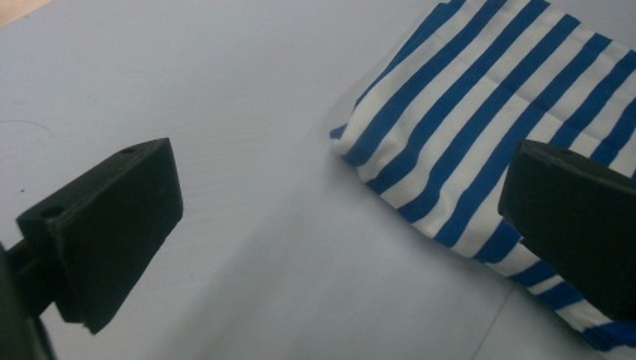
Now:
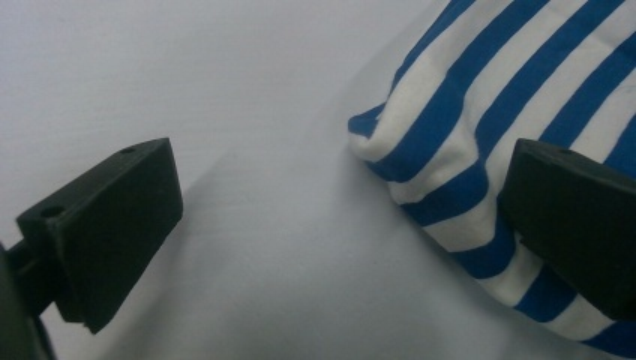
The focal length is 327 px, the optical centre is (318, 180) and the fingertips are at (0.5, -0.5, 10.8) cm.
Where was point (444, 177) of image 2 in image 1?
[386, 160]
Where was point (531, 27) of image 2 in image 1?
[447, 72]
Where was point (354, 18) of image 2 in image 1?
[332, 65]
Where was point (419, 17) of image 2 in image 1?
[376, 64]
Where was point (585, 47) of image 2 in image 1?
[481, 83]
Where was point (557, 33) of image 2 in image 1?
[463, 75]
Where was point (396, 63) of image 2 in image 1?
[357, 95]
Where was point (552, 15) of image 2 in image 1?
[460, 64]
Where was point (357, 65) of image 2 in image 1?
[334, 96]
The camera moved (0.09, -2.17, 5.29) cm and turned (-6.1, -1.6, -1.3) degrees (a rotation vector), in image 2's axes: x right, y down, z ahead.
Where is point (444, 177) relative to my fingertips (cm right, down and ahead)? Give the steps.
In image 1: (386, 160)
Lens distortion: small
Corrected for the turn = (386, 160) rotated by (6.1, 1.6, 1.3) degrees = (397, 126)
Disparity in y = 126 - 177 = -51 px
Pixels from centre = 126 - 180 = -54 px
Depth = (focal length · move down - pixels from centre · move ahead) / disparity = (327 · (-2.17) - (-54) · 5.29) / (-51) = (-709.59 - (-285.66)) / (-51) = -423.93 / (-51) = 8.3 cm
Right of the camera = (x - centre x) · depth / focal length = (444 - 318) · 8.3 / 327 = 3.2 cm
Down from the camera = (y - centre y) · depth / focal length = (177 - 180) · 8.3 / 327 = -0.1 cm
From the fingertips = (right, down, depth) - fingertips = (3.2, -0.1, 8.3) - (0.5, -0.5, 10.8) = (2.7, 0.4, -2.5) cm
Between the fingers? maybe
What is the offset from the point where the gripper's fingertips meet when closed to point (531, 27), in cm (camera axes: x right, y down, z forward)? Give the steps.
In image 1: (447, 72)
Lens distortion: small
Corrected for the turn = (447, 72) rotated by (6.1, 1.6, 1.3) degrees = (466, 34)
Disparity in x = 466 - 531 = -65 px
Pixels from centre = 466 - 318 = 148 px
Depth = (focal length · move right - pixels from centre · move ahead) / disparity = (327 · 0.09 - 148 · 5.29) / (-65) = (29.43 - 782.92) / (-65) = -753.49 / (-65) = 11.6 cm
Right of the camera ≈ 7.7 cm
Down from the camera ≈ -5.5 cm
From the fingertips = (right, down, depth) - fingertips = (7.7, -5.5, 11.6) - (0.5, -0.5, 10.8) = (7.2, -5.0, 0.8) cm
Between the fingers? no
